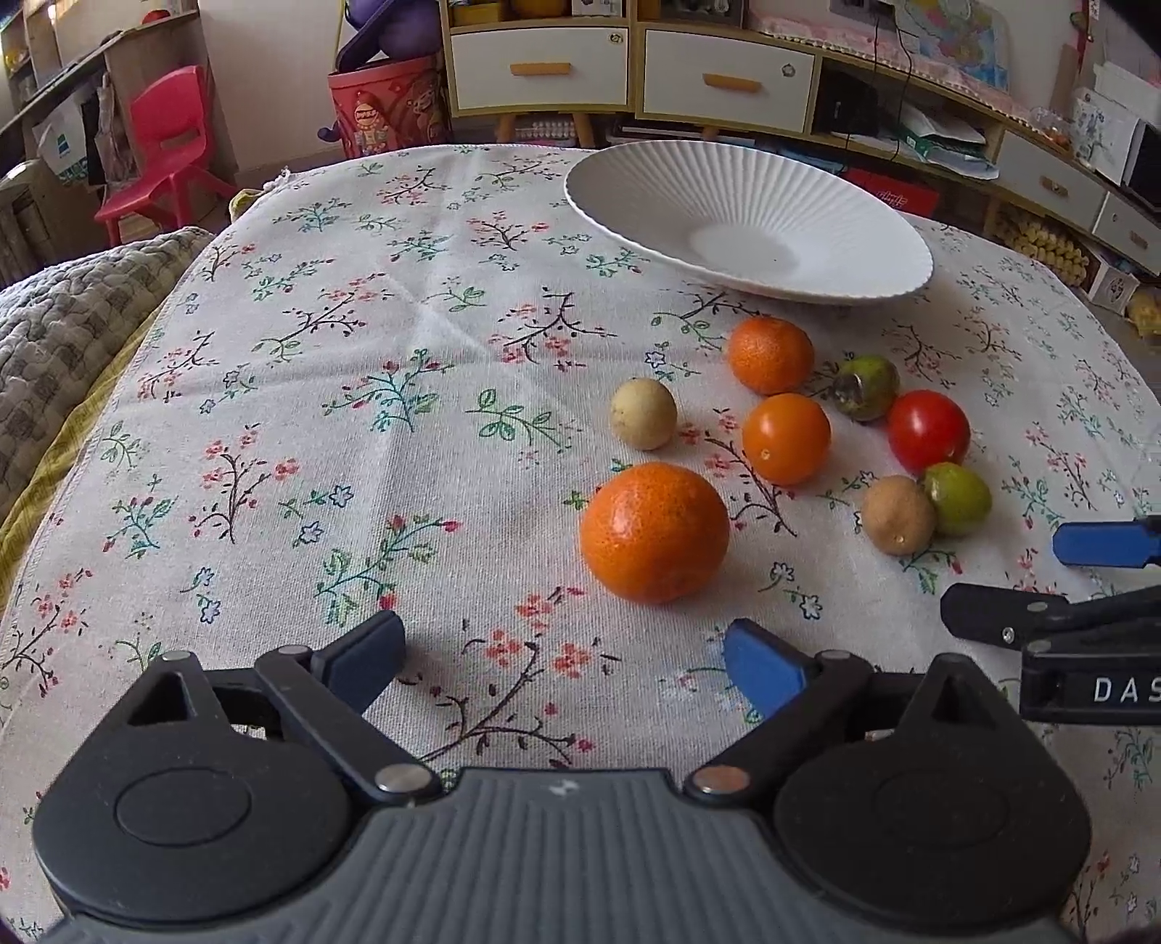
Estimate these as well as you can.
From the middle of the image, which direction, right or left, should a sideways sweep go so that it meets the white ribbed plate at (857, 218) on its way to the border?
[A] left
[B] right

B

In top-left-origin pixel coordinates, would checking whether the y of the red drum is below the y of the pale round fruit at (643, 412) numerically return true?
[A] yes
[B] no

A

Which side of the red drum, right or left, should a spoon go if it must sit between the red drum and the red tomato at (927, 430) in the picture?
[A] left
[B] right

B

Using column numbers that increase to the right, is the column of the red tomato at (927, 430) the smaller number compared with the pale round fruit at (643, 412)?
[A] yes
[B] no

B

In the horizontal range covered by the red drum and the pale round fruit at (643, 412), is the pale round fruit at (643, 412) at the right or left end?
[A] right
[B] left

A

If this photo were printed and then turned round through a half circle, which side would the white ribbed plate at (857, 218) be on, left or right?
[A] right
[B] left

B

